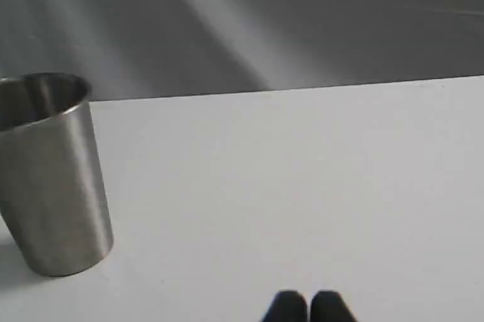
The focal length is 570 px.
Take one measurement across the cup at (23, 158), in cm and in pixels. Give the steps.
Actual size ≈ 13.7 cm
Endpoints: (11, 78), (41, 273)
Size in pixels = √((41 − 11)² + (273 − 78)²) = 197 px
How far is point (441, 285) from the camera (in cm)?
39.8
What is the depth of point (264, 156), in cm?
55.8
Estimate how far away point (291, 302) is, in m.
0.114
